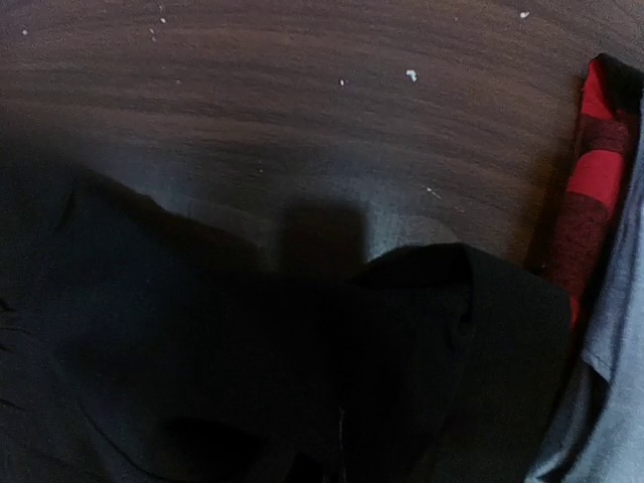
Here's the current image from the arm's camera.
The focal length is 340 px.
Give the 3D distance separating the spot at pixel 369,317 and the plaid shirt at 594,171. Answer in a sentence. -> distance from the spot at pixel 369,317 to the plaid shirt at 594,171 is roughly 10.7 cm
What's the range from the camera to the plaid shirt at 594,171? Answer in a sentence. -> Seen from the camera, the plaid shirt at 594,171 lies at a depth of 10.6 cm.
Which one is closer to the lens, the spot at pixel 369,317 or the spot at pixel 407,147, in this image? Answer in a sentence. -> Of the spot at pixel 369,317 and the spot at pixel 407,147, the camera is closer to the spot at pixel 369,317.
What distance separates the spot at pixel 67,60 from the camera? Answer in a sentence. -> The depth of the spot at pixel 67,60 is 14.7 cm.
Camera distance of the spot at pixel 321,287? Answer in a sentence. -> Looking through the camera, the spot at pixel 321,287 is about 13.3 cm away.
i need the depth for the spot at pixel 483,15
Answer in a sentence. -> From the lens, the spot at pixel 483,15 is about 14.0 cm away.
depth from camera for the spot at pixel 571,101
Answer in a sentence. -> The camera is separated from the spot at pixel 571,101 by 13.6 cm.
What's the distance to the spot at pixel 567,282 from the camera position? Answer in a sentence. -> In camera coordinates, the spot at pixel 567,282 has a depth of 10.6 cm.
